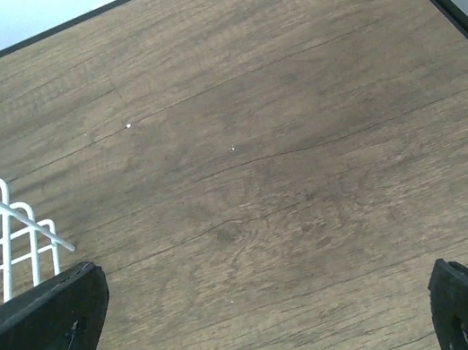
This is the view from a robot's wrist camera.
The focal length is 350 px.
end effector tip to the dish rack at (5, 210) distance	19 cm
